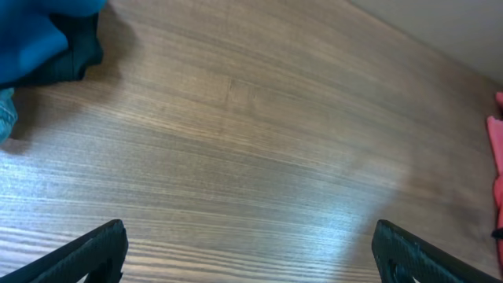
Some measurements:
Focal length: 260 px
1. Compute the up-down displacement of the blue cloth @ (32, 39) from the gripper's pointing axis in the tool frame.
Up: 5.7 cm.
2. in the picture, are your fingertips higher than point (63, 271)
Yes.
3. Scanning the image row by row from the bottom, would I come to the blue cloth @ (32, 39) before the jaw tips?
No.
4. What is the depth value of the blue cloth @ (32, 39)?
Roughly 20.6 cm.
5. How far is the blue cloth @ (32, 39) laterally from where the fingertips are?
Left: 17.8 cm.
